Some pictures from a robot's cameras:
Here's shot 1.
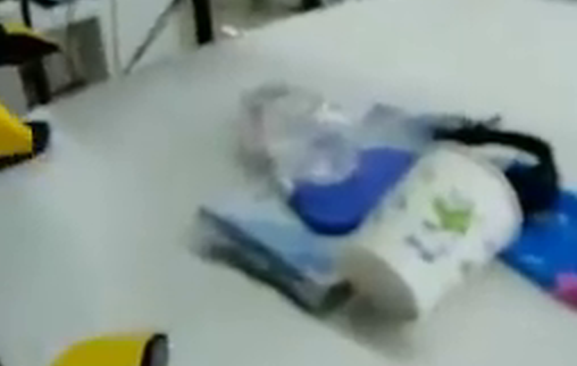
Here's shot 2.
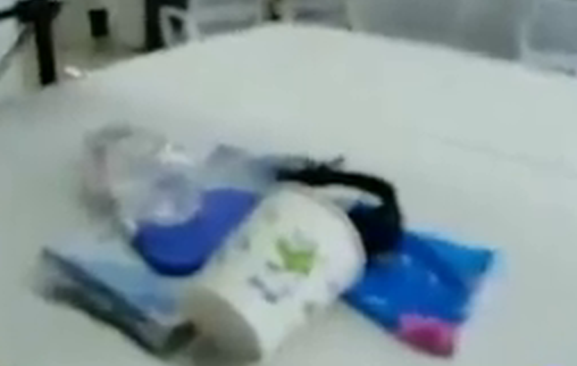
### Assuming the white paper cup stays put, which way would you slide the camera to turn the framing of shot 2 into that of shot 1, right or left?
Left.

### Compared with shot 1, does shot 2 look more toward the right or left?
Right.

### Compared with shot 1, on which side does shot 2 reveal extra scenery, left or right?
Right.

